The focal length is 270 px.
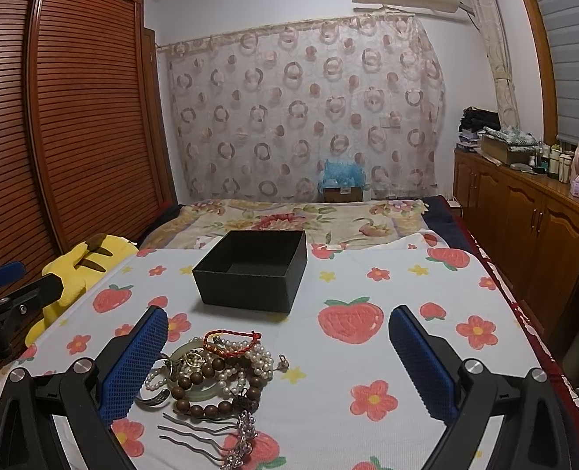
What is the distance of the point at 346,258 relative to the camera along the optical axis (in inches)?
17.30

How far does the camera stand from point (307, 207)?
1.480 m

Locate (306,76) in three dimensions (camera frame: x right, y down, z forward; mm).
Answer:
(144, -1249, 1880)

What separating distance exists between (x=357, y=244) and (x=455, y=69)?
1.845 metres

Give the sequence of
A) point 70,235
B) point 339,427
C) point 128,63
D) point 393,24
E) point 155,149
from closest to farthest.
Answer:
1. point 339,427
2. point 70,235
3. point 128,63
4. point 155,149
5. point 393,24

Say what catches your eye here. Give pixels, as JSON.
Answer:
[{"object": "red cord bracelet", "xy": [231, 339]}, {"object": "wooden bead bracelet", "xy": [179, 393]}]

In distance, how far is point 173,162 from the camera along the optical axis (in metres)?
2.302

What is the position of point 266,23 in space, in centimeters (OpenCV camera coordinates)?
(-17.0, -173.3, 172.3)

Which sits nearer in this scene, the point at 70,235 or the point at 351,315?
the point at 351,315

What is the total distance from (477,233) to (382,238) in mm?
1135

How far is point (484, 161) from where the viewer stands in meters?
1.444

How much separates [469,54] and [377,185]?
148.8 cm

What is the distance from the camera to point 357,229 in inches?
48.04

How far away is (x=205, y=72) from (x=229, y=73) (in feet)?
0.734

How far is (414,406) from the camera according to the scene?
190mm

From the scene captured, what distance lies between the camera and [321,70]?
6.045 ft

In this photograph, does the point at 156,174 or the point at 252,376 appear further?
the point at 156,174

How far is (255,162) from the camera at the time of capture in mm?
2226
